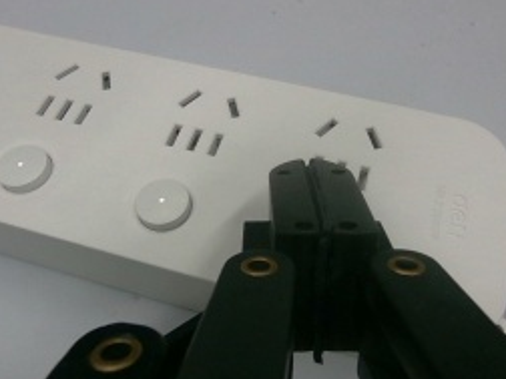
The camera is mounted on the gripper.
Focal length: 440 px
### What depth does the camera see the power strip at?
12.4 centimeters.

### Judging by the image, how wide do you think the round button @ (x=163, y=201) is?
1.4 centimeters.

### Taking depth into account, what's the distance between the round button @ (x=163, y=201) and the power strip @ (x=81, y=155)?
3.1 centimeters.

